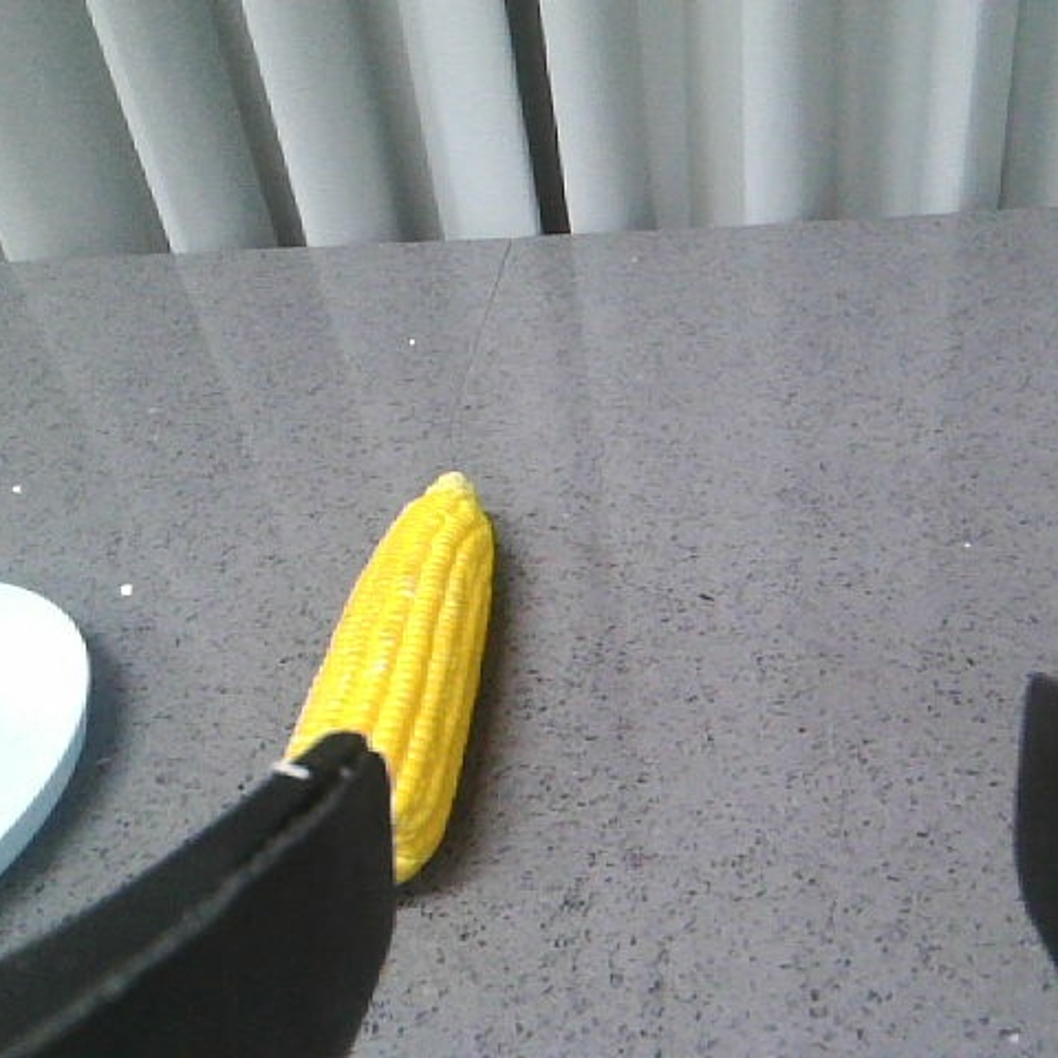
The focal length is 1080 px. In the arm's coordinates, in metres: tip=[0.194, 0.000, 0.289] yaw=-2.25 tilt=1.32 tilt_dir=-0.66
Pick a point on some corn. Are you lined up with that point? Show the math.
Corn: at (400, 673)
Where the gripper would land if lowered straight down: below the image
Gap right in the image ≈ -0.103 m
Gap up in the image ≈ 0.158 m
Image right, in the arm's axes = (cos(yaw), sin(yaw)) = (cos(-2.25), sin(-2.25)) = (-0.628, -0.778)
Image up, in the arm's axes = (-sin(yaw), cos(yaw)) = (0.778, -0.628)
Move = gap right * image right + gap up * image up = -0.103 * (-0.628, -0.778) + 0.158 * (0.778, -0.628) = (0.188, -0.019) m
Target = tip + move = (0.194, 0.000) + (0.188, -0.019) = (0.382, -0.019) m
Length of the move = sqrt(0.188^2 + (-0.019)^2) = 0.189 m
Lined up (within 0.02 m)? 0.189 >= 0.02, so no
